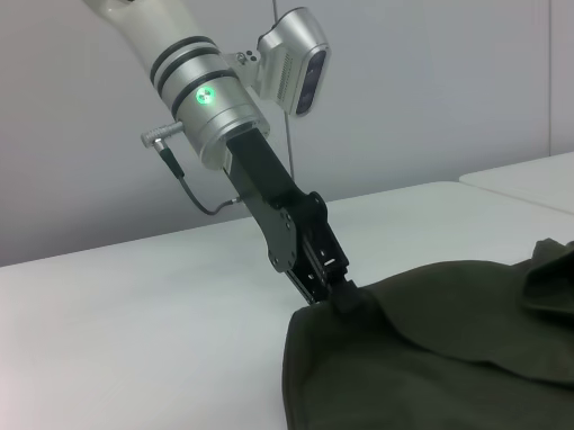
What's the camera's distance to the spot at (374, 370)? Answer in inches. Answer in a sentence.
The spot at (374, 370) appears at a camera distance of 17.0 in.
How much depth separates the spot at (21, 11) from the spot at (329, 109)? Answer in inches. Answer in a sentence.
From the camera, the spot at (329, 109) is more distant than the spot at (21, 11) by 5.7 in.
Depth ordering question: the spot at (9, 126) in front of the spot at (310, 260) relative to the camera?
no
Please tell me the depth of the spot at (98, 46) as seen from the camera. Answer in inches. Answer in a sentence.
The distance between the lens and the spot at (98, 46) is 31.3 in.
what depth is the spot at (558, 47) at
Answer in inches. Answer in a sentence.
From the viewpoint of this photo, the spot at (558, 47) is 38.6 in away.
